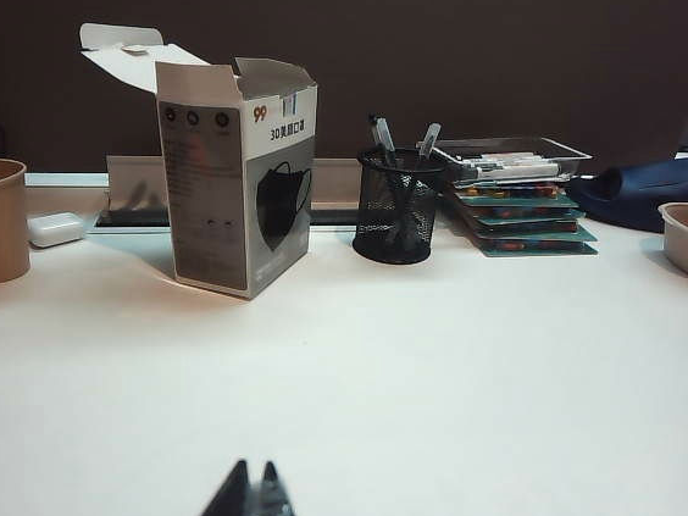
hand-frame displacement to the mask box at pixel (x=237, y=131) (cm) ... left: 4.8, down: 3.8, forward: 34.9
